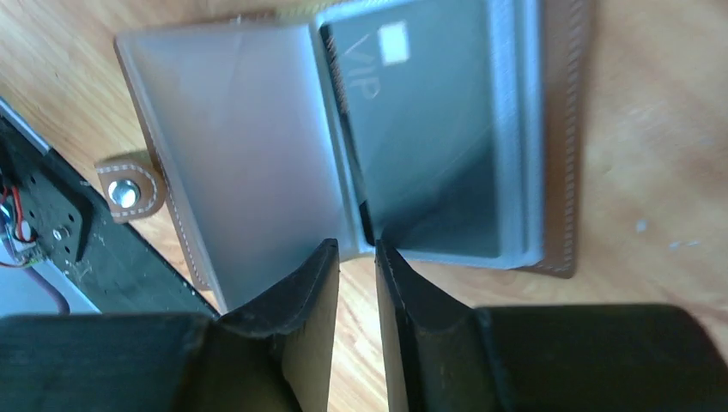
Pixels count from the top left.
Guess how far the point at x=94, y=249 is from the lens.
A. 6.7 in
B. 17.6 in
C. 10.9 in
D. 4.1 in
C. 10.9 in
Estimate the distance between the camera and the point at x=360, y=233.
A. 6.0 in
B. 10.1 in
A. 6.0 in
So how far away from us is the point at x=19, y=178 in this picture?
A. 19.4 in
B. 10.7 in
B. 10.7 in
Of the point at x=356, y=349 and the point at x=705, y=216, which one is farther from the camera?
A. the point at x=705, y=216
B. the point at x=356, y=349
B. the point at x=356, y=349
What's the range from the camera to the point at x=641, y=19?
A. 6.2 in
B. 3.8 in
B. 3.8 in
